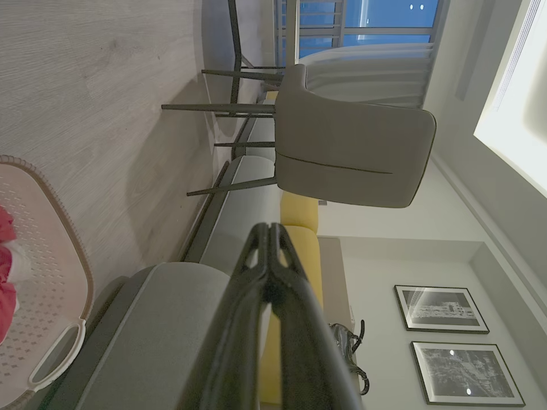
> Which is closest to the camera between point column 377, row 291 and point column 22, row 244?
Point column 22, row 244
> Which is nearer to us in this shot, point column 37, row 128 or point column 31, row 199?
Point column 31, row 199
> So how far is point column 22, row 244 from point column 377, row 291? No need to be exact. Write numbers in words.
Two hundred fifty-six centimetres
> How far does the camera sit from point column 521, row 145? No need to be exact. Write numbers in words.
Two hundred thirty-three centimetres
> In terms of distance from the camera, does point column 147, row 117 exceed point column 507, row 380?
No
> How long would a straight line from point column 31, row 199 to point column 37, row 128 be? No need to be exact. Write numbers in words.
Twenty-one centimetres
